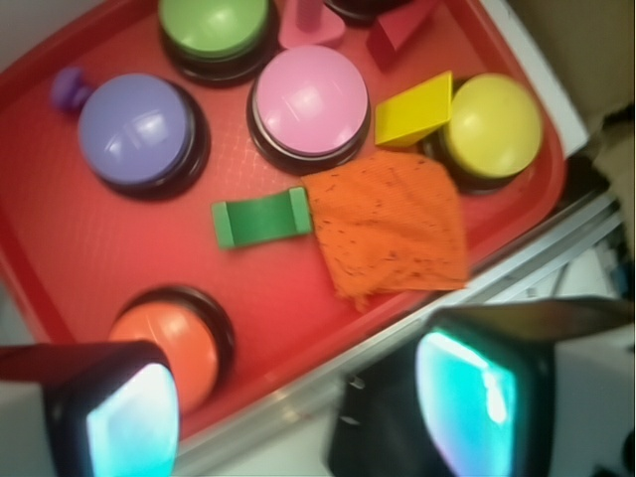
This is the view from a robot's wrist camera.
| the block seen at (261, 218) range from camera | 22.1 cm |
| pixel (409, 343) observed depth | 22.8 cm |
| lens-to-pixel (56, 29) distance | 21.8 cm |
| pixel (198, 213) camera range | 23.2 cm |
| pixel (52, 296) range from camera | 22.3 cm |
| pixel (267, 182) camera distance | 23.4 cm |
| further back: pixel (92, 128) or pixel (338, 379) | pixel (338, 379) |
